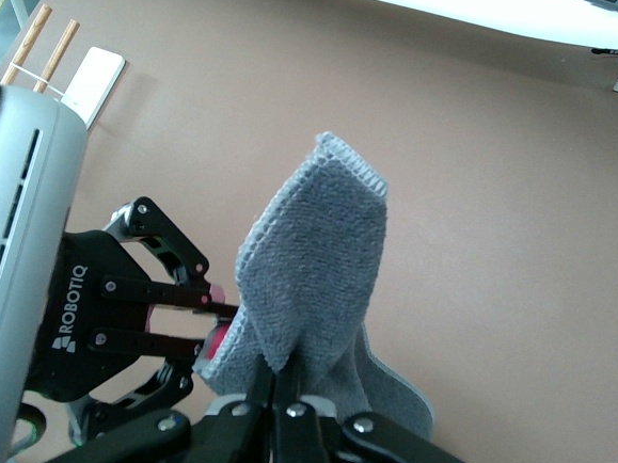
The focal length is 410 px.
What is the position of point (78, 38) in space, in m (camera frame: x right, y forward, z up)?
(-0.506, 0.896, 0.424)

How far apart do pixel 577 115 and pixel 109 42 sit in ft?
2.831

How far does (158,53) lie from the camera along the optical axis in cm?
78.9

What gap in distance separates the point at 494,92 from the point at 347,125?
200 mm

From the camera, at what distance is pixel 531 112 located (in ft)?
1.680

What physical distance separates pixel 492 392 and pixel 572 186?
0.831 feet

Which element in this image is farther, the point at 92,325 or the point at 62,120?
the point at 92,325

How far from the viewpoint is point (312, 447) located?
9.6cm

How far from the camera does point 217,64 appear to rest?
2.381 ft

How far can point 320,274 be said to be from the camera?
15.9 cm

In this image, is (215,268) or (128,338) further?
(215,268)

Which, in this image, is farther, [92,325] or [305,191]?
[92,325]

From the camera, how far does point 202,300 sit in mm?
260

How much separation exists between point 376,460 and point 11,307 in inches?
5.61

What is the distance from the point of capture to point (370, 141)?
58.3cm

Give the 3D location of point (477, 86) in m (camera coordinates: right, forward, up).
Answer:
(0.224, 0.545, 0.192)

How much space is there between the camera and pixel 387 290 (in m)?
0.523

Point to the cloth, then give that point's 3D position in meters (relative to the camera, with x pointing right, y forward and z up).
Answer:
(311, 259), at (0.001, 0.158, -0.011)
